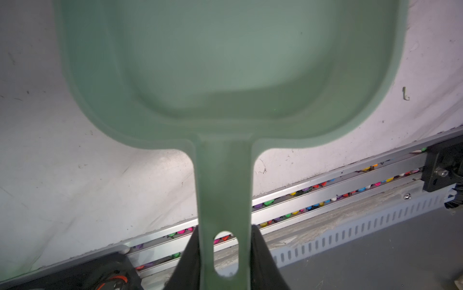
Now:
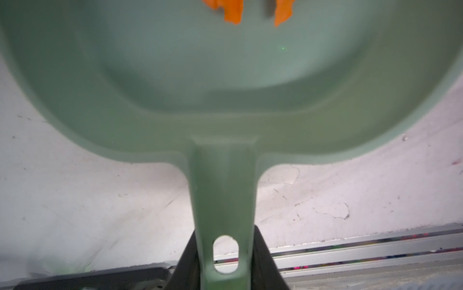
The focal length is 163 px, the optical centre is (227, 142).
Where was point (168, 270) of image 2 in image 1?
[128, 254]
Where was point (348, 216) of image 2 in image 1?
[266, 170]
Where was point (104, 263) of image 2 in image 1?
[56, 255]
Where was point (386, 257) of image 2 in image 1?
[306, 209]
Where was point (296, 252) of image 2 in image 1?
hidden
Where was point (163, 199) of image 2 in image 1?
[119, 167]
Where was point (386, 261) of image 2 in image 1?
[307, 213]
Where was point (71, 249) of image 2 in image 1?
[20, 240]
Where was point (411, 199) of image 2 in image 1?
[302, 152]
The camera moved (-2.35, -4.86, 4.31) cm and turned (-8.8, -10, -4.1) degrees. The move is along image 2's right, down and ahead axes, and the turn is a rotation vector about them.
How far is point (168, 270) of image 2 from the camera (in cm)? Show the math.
In image 1: (128, 254)
Lens distortion: small, but non-square pixels can throw off triangulation
Depth ~ 17.5 cm
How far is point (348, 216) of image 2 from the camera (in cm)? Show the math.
In image 1: (266, 170)
Lens distortion: small, but non-square pixels can throw off triangulation
Depth ~ 12.9 cm
